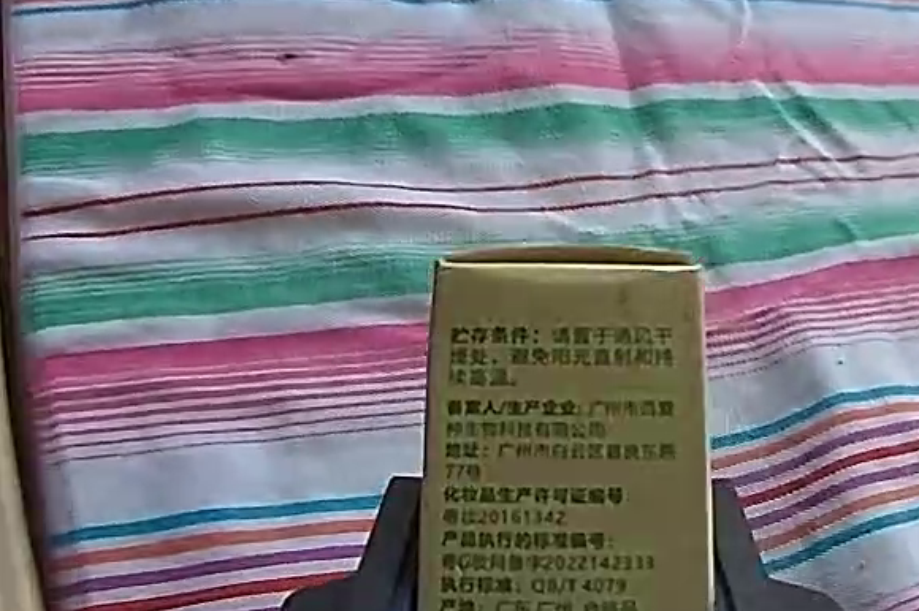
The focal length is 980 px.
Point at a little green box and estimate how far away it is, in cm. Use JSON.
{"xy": [564, 567], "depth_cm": 9.3}
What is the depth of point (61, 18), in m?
0.23
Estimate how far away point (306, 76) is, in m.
0.24
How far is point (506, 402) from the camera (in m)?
0.10
